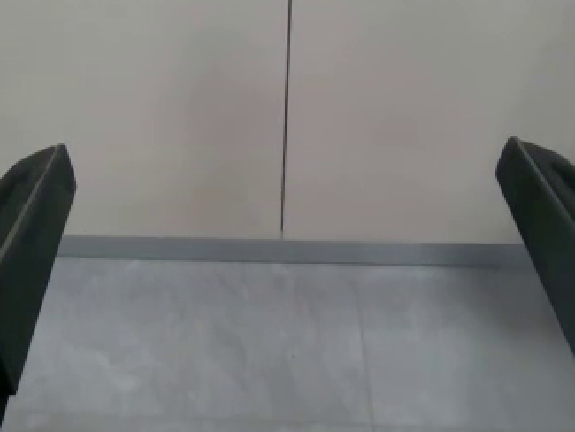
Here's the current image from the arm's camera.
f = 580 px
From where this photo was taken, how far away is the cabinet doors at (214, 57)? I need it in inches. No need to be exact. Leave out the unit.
25

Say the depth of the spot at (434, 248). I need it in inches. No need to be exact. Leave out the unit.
38

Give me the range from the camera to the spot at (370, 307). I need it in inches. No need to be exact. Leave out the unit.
37

